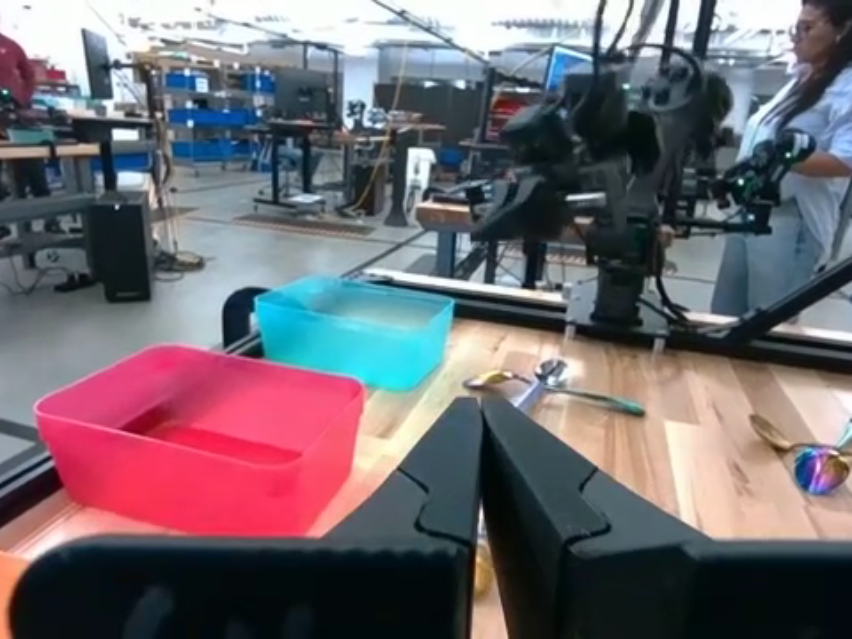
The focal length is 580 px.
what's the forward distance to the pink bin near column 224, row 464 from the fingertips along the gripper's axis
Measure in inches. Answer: Along where the gripper points, the separation between its tips and the pink bin near column 224, row 464 is 7.3 in.
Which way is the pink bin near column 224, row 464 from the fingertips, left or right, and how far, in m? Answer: Compared with the fingertips, the pink bin near column 224, row 464 sits off to the side by 0.130 m to the left.
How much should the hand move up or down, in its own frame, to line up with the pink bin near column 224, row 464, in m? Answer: The TCP, moving up or down in the end effector's frame to center on the pink bin near column 224, row 464, needs to go 0.133 m down.
